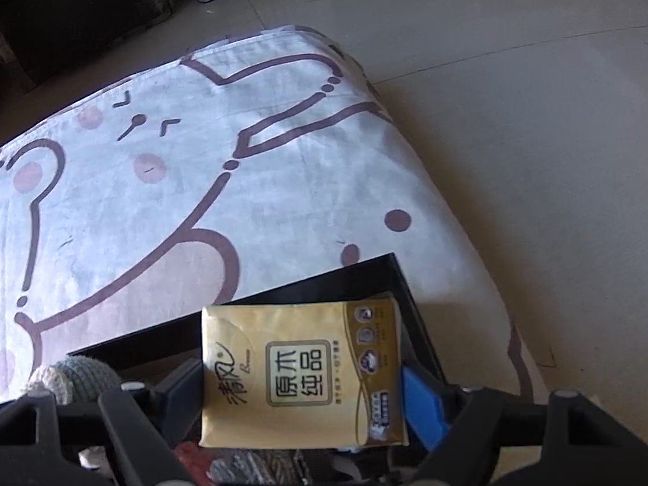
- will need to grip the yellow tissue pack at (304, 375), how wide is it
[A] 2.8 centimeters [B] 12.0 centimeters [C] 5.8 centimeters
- [C] 5.8 centimeters
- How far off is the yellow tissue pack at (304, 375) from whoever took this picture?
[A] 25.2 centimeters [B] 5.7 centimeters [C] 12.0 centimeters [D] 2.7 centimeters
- [C] 12.0 centimeters
